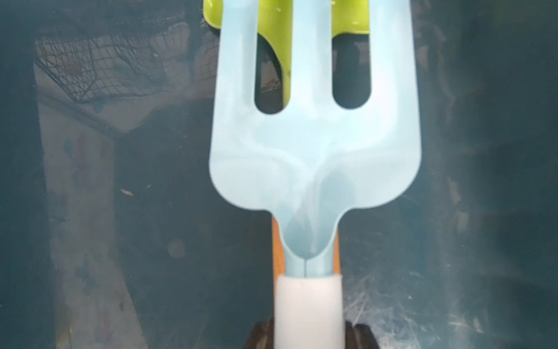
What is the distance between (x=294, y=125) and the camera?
97mm

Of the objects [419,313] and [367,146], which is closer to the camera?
[367,146]

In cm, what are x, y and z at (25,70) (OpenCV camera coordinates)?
(-9.6, -3.8, 12.6)

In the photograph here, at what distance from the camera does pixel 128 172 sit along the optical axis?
12.5 centimetres

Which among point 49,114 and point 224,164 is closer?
point 224,164

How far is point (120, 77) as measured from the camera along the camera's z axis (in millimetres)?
127

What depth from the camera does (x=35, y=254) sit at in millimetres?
124

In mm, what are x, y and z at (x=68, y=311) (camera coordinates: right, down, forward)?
(-76, 46, 123)

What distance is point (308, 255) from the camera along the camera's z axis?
0.277ft

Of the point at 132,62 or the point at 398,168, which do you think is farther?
the point at 132,62

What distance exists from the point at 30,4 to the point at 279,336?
0.146 m

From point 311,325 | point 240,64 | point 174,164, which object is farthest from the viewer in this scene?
point 174,164

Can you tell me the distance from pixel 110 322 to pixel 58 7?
0.115 metres

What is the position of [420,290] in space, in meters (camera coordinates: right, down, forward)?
(0.057, 0.043, 0.123)

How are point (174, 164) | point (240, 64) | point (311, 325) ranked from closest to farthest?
point (311, 325)
point (240, 64)
point (174, 164)

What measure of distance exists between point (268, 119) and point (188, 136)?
0.041m

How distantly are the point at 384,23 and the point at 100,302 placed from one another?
5.41 inches

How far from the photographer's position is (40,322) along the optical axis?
123 mm

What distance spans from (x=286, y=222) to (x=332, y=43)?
7.4cm

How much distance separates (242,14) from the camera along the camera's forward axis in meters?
0.109

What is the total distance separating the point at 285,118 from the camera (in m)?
0.098

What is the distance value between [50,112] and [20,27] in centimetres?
3.3

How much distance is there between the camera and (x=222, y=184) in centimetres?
9.6
